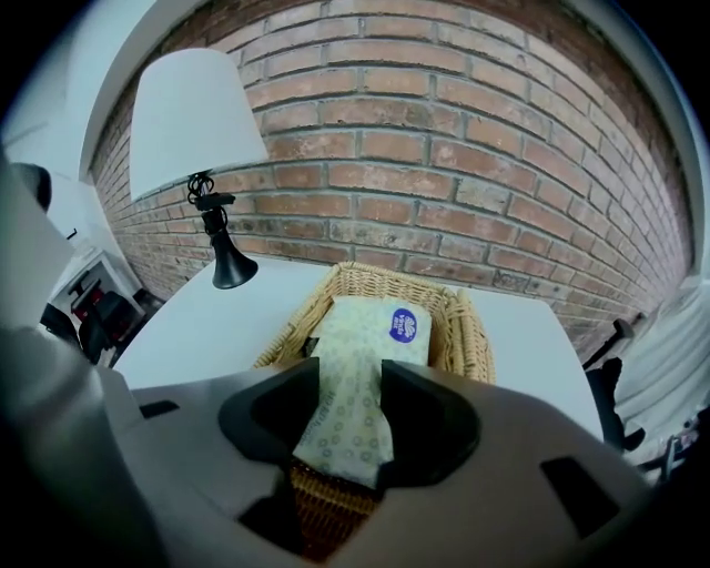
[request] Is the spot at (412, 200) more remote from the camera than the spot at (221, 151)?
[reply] Yes.
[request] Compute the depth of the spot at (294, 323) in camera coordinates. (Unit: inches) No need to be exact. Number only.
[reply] 5
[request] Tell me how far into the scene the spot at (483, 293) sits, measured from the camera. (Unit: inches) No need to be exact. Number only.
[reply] 11
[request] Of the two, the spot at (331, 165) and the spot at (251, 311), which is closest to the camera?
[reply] spot at (251, 311)
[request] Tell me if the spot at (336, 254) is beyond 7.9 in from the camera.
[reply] Yes.
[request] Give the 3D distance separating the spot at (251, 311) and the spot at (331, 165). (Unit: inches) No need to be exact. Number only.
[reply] 12
